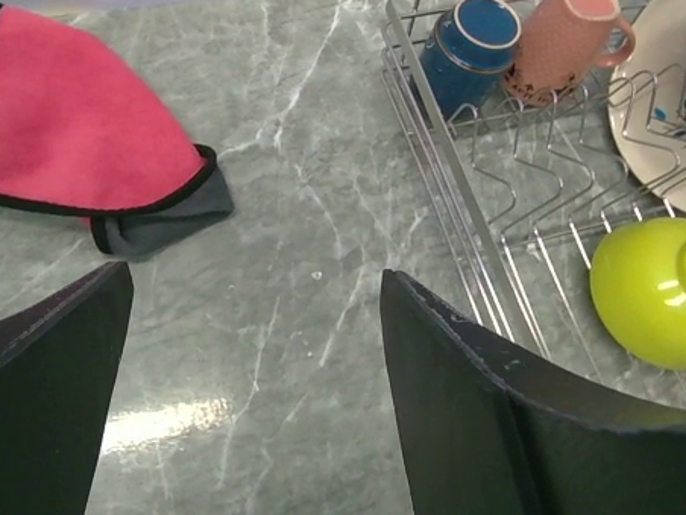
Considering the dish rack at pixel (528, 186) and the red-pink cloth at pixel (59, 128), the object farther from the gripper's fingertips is the dish rack.
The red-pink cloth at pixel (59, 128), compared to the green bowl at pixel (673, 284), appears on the left side in the image.
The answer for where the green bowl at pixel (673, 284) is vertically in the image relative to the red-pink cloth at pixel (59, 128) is down.
